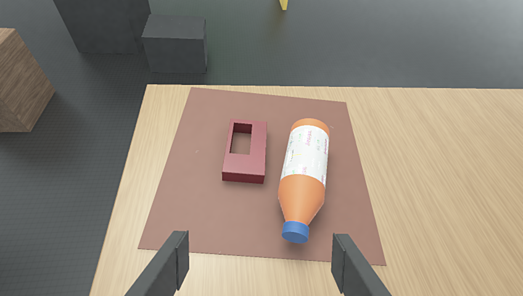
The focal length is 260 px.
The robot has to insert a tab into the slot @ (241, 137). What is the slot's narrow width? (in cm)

3 cm

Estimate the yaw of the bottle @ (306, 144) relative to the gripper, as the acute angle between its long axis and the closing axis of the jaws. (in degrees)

78 degrees

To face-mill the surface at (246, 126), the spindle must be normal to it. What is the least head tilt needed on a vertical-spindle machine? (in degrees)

88 degrees

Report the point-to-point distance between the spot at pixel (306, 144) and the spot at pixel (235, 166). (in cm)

10 cm

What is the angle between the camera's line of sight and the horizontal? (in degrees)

51 degrees

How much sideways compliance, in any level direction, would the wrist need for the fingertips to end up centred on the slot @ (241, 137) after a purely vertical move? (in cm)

21 cm

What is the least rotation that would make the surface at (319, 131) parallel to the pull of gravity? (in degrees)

70 degrees

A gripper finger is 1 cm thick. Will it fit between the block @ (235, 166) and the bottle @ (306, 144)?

yes

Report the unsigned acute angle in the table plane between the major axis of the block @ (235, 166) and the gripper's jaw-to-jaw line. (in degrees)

89 degrees

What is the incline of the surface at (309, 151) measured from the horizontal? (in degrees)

1 degree

